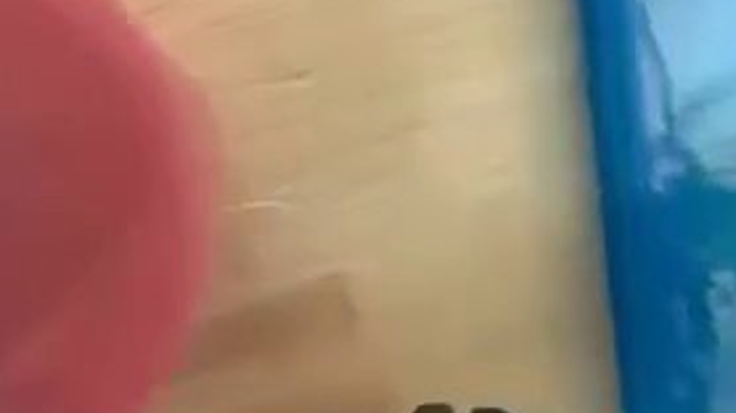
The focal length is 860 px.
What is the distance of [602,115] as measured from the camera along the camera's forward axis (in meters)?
0.12

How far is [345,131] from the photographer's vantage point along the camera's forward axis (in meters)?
0.12

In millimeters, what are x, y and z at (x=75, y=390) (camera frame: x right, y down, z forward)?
(-41, 26, 118)

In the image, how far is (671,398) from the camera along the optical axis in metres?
0.12

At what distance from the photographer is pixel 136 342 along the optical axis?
0.12 meters

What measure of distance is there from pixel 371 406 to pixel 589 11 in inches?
2.47

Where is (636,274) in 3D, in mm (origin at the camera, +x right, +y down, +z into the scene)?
(39, 10, 123)

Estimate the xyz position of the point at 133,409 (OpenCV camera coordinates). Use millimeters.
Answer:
(-34, 29, 121)

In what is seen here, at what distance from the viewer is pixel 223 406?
0.12 m

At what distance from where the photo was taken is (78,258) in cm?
11.6

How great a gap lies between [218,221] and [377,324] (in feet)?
0.09

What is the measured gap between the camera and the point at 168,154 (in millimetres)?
117

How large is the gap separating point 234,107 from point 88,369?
4.1 centimetres

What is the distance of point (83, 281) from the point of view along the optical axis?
4.57 inches

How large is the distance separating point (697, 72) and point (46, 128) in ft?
0.29

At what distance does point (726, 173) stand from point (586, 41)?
2.8 cm

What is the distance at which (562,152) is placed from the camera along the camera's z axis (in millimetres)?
120

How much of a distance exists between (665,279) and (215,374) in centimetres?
6.6
